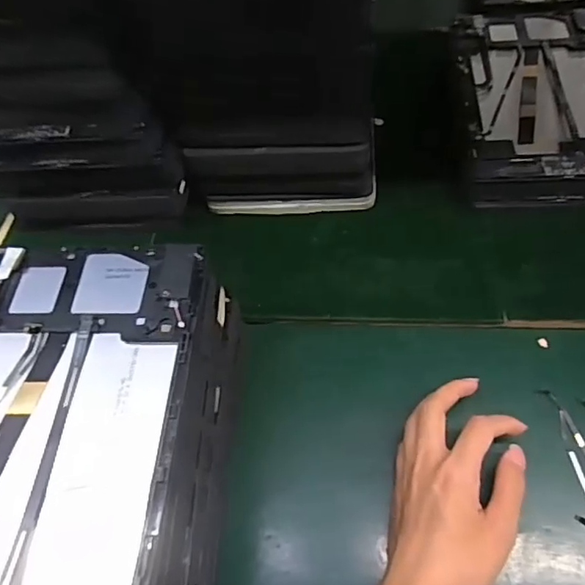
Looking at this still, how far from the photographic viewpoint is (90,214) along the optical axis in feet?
1.62

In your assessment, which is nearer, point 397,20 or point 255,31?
point 255,31

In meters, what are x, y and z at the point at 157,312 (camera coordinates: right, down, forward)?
(-0.076, 0.010, 0.311)

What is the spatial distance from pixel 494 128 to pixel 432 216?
0.10 m

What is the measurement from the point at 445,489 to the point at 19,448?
0.761 ft

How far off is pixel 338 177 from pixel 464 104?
0.15 m

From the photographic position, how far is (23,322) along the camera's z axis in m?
0.32

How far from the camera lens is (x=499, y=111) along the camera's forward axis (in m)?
0.48

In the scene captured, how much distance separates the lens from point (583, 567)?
326 mm

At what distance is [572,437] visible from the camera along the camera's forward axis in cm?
36.3

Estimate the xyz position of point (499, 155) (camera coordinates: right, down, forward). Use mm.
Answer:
(181, -120, 444)

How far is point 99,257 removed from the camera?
34.0 centimetres

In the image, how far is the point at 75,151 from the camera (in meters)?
0.41

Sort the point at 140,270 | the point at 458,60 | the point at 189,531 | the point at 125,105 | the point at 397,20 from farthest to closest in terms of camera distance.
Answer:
the point at 397,20 → the point at 458,60 → the point at 125,105 → the point at 140,270 → the point at 189,531

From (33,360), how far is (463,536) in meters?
0.26

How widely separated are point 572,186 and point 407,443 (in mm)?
281

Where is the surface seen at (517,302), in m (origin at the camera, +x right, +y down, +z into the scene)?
(0.192, 0.007, 0.436)

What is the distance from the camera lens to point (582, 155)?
1.402ft

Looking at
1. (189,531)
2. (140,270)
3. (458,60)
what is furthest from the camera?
(458,60)

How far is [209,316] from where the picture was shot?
0.35 meters

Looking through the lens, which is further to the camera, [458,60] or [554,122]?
[458,60]

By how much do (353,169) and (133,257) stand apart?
0.695 ft

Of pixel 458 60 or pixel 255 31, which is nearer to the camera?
pixel 255 31
